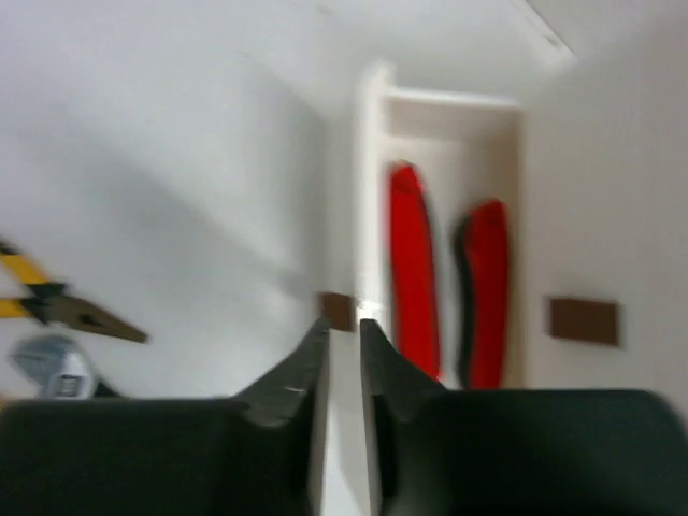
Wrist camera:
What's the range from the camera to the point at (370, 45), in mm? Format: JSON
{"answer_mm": 372}
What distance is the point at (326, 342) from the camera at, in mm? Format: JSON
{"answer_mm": 122}
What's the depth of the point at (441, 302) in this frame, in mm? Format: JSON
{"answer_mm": 301}
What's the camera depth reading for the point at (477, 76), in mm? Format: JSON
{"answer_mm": 402}
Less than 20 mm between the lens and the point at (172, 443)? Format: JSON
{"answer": false}
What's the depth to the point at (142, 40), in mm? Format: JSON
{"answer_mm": 321}
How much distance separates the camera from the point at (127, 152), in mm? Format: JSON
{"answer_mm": 320}
